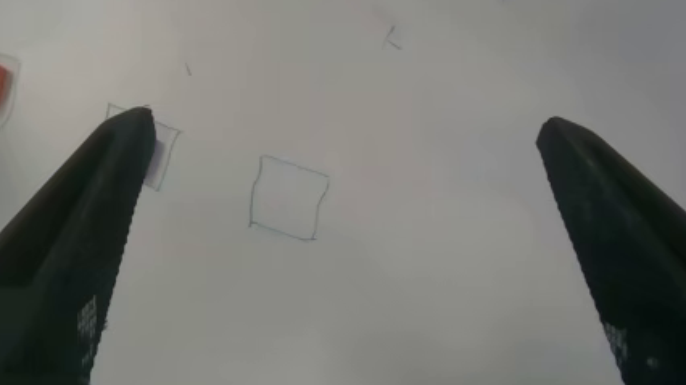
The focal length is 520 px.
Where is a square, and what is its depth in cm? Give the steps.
Position in the image: (289, 187)
Endpoints: (278, 232), (296, 165)
Apparent size = √((296 − 278)² + (232 − 165)²) = 69 px
Actual size ≈ 4.8 cm
Distance = focal length × actual size / apparent size = 520 × 4.8 / 69 = 36.2 cm
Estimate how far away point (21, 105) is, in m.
0.353
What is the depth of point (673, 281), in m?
0.080
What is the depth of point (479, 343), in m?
0.366
